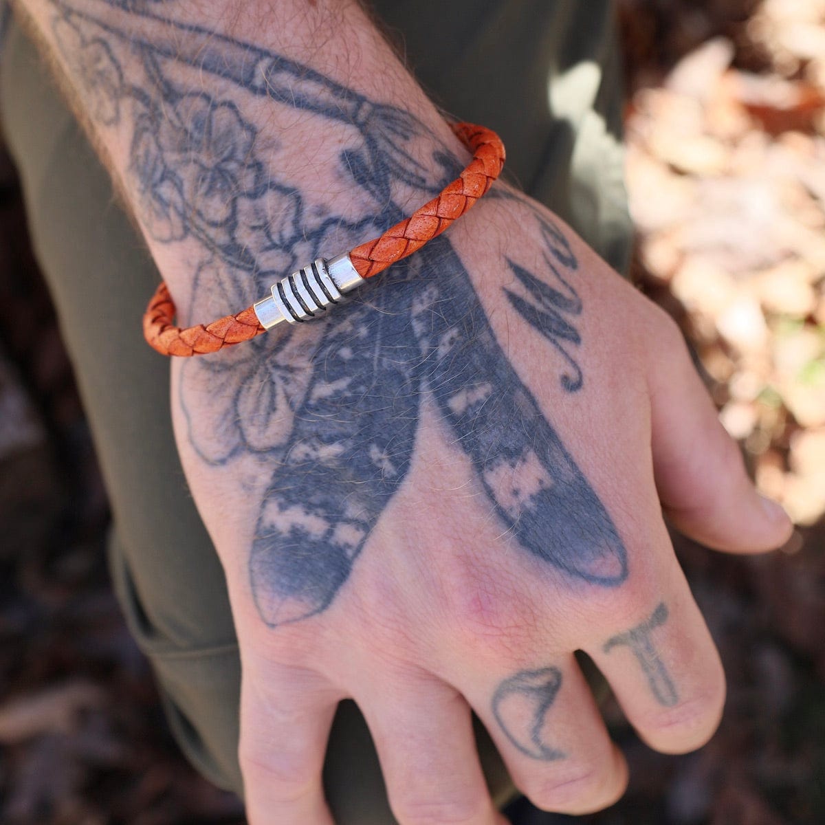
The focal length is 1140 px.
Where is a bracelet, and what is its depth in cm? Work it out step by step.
Pixel: (334, 271)
Endpoints: (161, 353), (502, 165)
Size in pixels = sqrt((502 - 161)**2 + (353 - 165)**2) = 389 px
Real size ~ 6.9 cm
Distance = focal length * real size / size in pixels = 1140 * 6.9 / 389 = 20.2 cm
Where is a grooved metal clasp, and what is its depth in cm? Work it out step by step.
Pixel: (308, 291)
Endpoints: (257, 317), (355, 268)
Size in pixels = sqrt((355 - 257)**2 + (317 - 268)**2) = 110 px
Real size ~ 1.9 cm
Distance = focal length * real size / size in pixels = 1140 * 1.9 / 110 = 19.7 cm
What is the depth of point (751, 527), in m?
0.229
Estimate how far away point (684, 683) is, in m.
0.210
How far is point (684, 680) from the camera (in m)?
0.209
